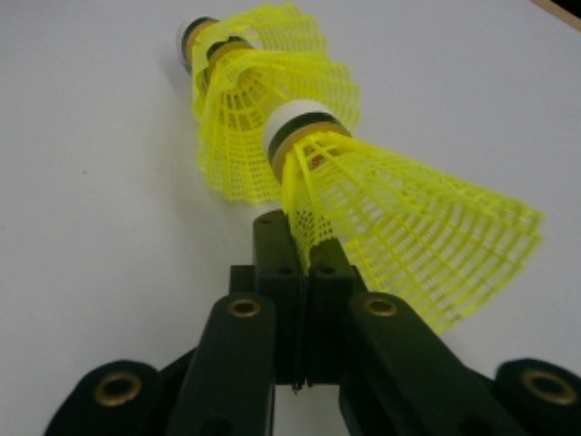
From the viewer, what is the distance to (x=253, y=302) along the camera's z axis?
0.237ft

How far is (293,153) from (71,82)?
0.449 ft

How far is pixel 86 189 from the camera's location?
0.151 m

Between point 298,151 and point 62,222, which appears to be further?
point 62,222

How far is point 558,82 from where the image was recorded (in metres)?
0.303

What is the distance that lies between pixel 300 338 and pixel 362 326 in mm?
18

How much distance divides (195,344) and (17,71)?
0.158 meters

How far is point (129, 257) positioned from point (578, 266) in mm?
201

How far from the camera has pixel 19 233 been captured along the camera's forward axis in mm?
134

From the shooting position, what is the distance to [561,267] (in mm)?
193

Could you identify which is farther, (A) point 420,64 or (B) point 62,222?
(A) point 420,64

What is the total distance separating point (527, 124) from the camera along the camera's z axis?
0.260 metres

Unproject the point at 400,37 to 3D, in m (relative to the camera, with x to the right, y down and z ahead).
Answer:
(0.077, -0.128, 0.287)

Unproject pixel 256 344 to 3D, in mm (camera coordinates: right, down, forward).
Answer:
(-5, 20, 62)

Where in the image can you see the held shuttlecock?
(378, 206)

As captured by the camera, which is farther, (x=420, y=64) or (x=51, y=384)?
(x=420, y=64)

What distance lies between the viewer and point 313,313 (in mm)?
78

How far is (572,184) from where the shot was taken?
0.766 feet
